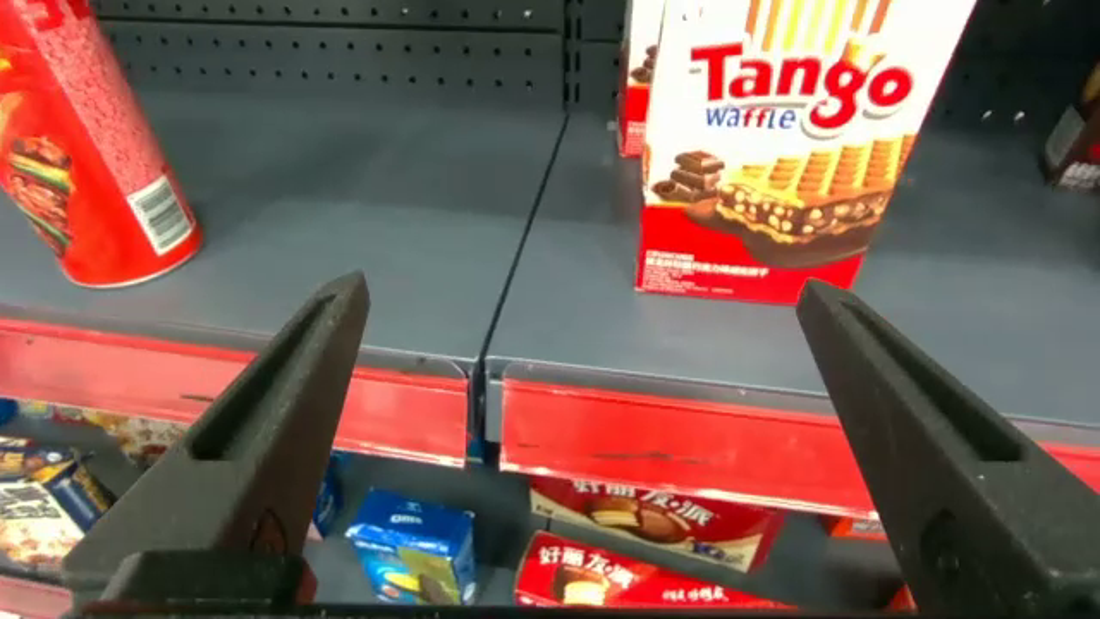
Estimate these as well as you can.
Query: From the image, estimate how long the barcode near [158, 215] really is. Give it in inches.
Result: 1.2 inches
